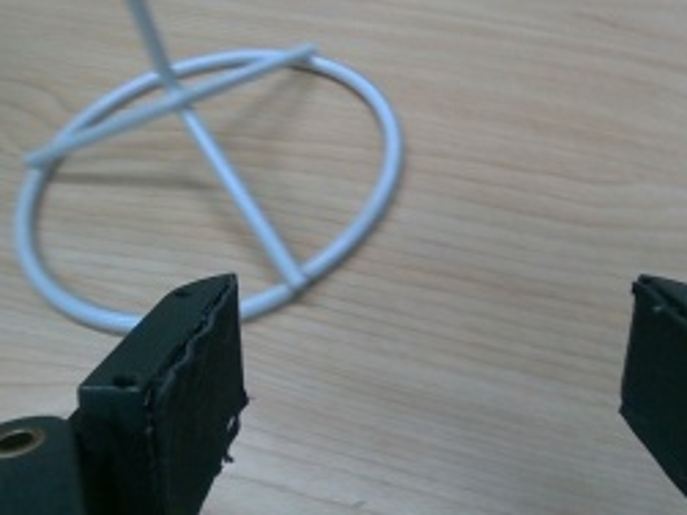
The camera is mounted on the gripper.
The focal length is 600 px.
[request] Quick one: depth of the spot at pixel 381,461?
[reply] 140 mm
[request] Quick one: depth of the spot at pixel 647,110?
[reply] 200 mm
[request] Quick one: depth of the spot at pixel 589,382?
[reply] 143 mm
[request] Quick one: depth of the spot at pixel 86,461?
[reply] 66 mm
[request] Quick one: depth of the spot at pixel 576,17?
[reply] 241 mm
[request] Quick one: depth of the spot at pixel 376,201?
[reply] 186 mm
